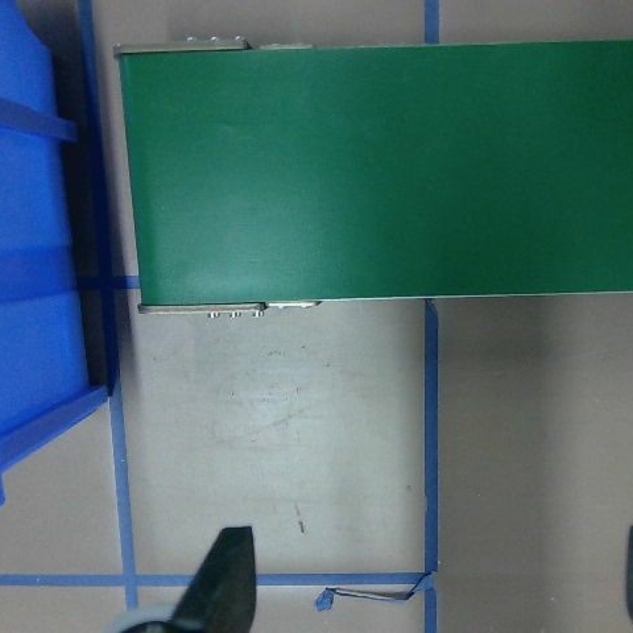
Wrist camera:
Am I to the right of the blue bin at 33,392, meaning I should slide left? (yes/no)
yes

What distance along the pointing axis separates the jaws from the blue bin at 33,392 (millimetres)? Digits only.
223

